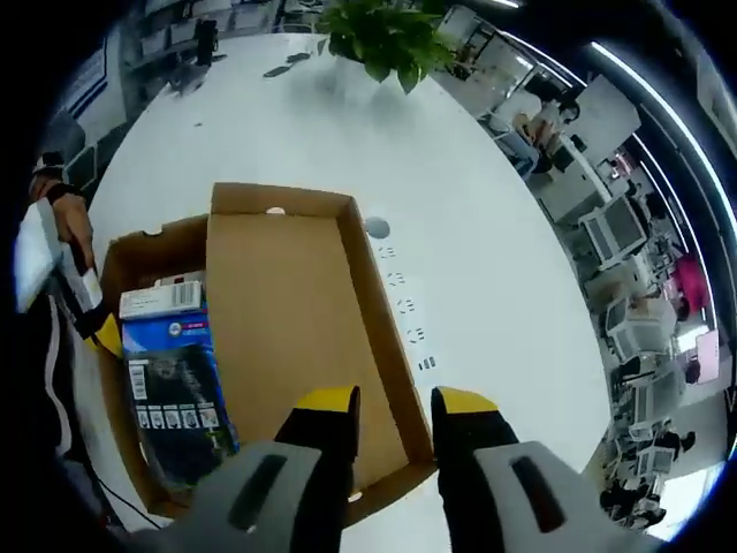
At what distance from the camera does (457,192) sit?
0.321m

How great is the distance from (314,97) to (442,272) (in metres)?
0.336

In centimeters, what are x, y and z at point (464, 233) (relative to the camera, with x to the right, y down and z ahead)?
(10.6, -6.3, 30.6)

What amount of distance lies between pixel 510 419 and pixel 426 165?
38.1 cm

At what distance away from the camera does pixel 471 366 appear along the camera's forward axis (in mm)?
265

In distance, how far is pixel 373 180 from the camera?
28.5 centimetres

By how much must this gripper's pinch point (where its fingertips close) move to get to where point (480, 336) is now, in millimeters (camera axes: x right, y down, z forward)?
(107, 14, 150)

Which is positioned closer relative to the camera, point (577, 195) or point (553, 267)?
point (553, 267)

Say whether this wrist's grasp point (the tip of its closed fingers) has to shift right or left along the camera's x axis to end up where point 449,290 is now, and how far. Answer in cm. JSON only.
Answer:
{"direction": "right", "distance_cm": 6.5}

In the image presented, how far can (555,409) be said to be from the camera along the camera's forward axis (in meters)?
0.294

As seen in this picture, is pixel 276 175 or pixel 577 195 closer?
pixel 276 175

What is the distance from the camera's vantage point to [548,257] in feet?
1.173

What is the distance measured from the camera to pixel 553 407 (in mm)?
293

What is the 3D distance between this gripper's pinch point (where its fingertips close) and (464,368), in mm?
164

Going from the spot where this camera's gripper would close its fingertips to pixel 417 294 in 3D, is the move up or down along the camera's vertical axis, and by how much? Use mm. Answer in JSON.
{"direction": "up", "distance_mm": 40}

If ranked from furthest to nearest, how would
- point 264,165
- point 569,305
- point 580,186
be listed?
point 580,186, point 569,305, point 264,165

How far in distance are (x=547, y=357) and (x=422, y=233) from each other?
10.99 inches

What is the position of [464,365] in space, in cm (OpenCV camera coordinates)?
(9.4, 10.0, 26.2)

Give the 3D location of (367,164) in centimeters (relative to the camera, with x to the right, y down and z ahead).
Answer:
(-2.1, -15.1, 28.8)

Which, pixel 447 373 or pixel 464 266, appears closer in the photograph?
pixel 447 373

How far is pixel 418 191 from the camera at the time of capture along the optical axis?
300 millimetres

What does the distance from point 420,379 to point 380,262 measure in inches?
5.29

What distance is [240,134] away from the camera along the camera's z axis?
246 millimetres

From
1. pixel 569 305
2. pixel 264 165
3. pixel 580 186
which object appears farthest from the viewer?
pixel 580 186

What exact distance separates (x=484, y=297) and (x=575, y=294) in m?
0.255

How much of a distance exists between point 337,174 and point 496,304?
26.2 cm

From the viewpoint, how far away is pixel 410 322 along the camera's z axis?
25.5 centimetres
